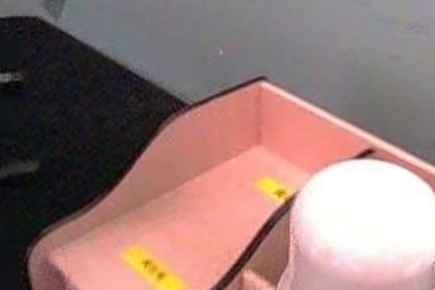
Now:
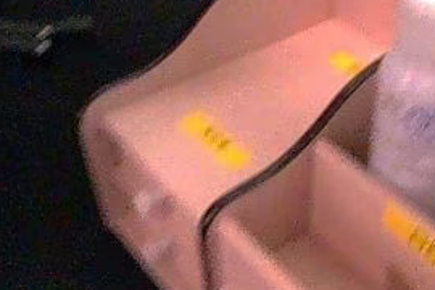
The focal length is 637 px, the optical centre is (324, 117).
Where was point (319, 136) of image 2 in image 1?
[246, 266]
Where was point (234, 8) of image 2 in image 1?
[168, 146]
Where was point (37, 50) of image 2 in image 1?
out of view
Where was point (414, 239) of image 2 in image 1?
out of view
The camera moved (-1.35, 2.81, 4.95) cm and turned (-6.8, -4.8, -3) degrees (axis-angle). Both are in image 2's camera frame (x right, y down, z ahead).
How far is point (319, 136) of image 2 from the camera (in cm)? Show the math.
In image 1: (246, 266)
Lens distortion: small
Corrected for the turn = (246, 266) rotated by (6.8, 4.8, 3) degrees = (295, 185)
Shift in y = 185 − 136 = 49 px
Pixels from centre = 185 − 117 = 68 px
Depth = (focal length × move down − pixels from centre × move ahead) ÷ shift = (637 × 2.81 − 68 × 4.95) ÷ 49 = (1789.97 − 336.6) ÷ 49 = 1453.37 ÷ 49 = 29.7 cm
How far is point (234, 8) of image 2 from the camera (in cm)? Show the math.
In image 1: (168, 146)
Lens distortion: small
Corrected for the turn = (168, 146) rotated by (6.8, 4.8, 3) degrees = (224, 64)
Shift in y = 64 − 8 = 56 px
Pixels from centre = 64 − 117 = -53 px
Depth = (focal length × move down − pixels from centre × move ahead) ÷ shift = (637 × 2.81 − (-53) × 4.95) ÷ 56 = (1789.97 − (-262.35)) ÷ 56 = 2052.32 ÷ 56 = 36.6 cm
